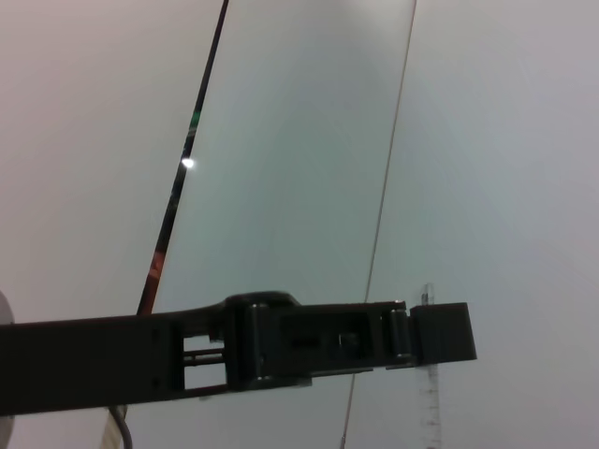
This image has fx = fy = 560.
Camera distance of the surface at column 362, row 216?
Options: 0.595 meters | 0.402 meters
0.595 meters
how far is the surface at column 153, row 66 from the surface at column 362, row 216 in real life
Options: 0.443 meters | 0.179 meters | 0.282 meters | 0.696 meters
0.443 meters
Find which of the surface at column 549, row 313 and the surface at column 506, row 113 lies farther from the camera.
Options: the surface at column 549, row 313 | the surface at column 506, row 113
the surface at column 506, row 113
